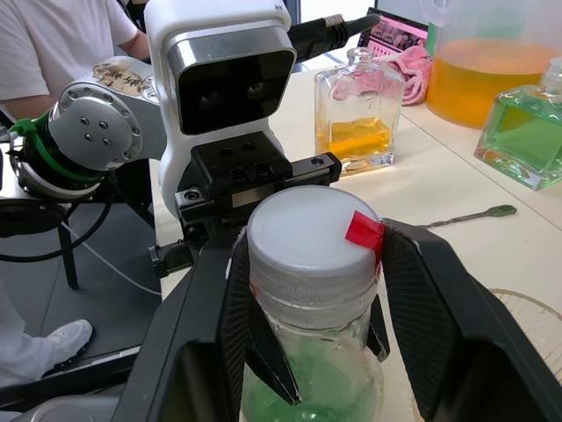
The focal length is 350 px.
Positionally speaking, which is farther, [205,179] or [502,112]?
[502,112]

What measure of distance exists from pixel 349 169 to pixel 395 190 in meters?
0.062

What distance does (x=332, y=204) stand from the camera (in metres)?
0.105

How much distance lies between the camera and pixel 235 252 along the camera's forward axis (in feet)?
0.262

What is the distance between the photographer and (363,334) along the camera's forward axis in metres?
0.115

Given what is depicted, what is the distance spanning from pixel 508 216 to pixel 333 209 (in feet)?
1.138

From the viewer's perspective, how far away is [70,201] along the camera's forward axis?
0.925 feet

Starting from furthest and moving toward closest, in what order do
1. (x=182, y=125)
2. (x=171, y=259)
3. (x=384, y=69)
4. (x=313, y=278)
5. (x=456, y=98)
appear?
1. (x=456, y=98)
2. (x=384, y=69)
3. (x=171, y=259)
4. (x=182, y=125)
5. (x=313, y=278)

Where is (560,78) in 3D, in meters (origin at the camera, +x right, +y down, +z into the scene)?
(0.297, -0.137, 0.359)

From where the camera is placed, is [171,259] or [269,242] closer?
[269,242]

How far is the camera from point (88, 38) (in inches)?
35.64

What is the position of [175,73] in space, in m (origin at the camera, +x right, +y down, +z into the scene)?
(-0.030, -0.039, 0.101)

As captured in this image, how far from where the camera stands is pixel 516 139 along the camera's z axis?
1.321 feet

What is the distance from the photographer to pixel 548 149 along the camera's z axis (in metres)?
0.379

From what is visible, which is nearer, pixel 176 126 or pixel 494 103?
pixel 176 126

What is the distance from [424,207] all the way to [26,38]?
0.946 m

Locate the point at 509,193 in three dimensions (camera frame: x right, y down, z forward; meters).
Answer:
(0.267, -0.017, 0.395)

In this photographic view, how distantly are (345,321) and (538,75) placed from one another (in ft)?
1.742

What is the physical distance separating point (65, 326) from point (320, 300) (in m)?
1.195

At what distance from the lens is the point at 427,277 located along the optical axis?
67mm

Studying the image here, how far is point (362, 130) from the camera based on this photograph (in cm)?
41.1

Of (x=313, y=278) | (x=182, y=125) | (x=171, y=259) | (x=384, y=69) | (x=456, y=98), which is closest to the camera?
(x=313, y=278)

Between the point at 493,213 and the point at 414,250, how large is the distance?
360 millimetres
